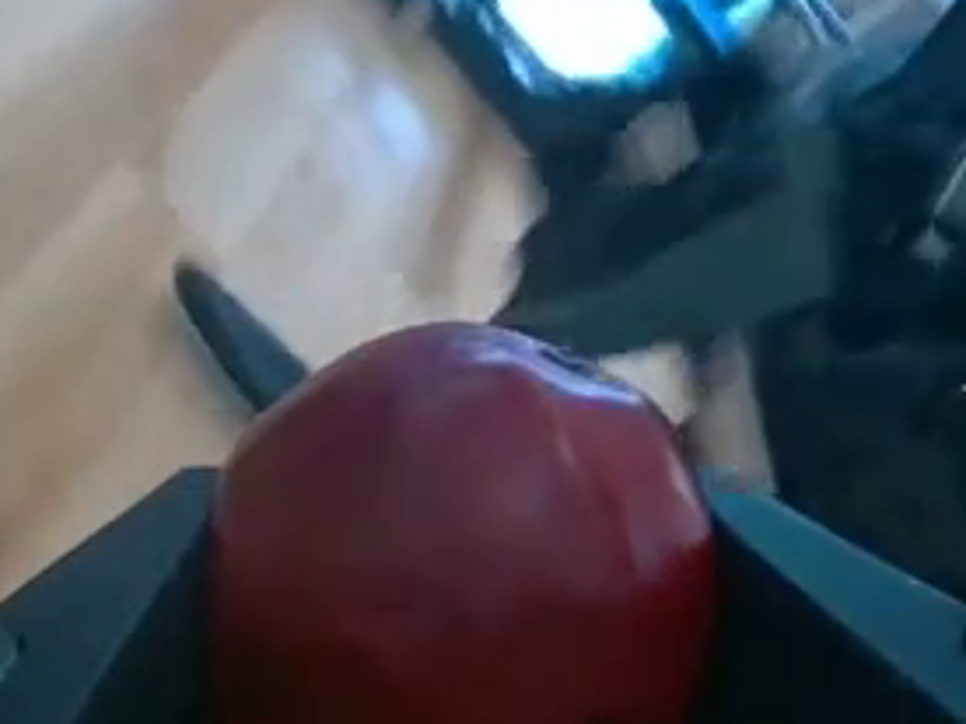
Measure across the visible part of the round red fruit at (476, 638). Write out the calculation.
True span ≈ 3.8 cm
Edges: (211, 619), (703, 655)
Span in the image = √((703 − 211)² + (655 − 619)²) = 493 px
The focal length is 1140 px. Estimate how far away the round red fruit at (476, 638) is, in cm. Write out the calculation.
Depth = focal length × true span ÷ span in the image = 1140 × 3.8 ÷ 493 = 8.8 cm
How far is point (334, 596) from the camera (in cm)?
8.4
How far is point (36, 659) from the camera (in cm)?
6.8
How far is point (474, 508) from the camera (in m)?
0.083
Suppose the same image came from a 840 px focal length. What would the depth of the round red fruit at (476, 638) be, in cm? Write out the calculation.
Depth = focal length × true span ÷ span in the image = 840 × 3.8 ÷ 493 = 6.5 cm
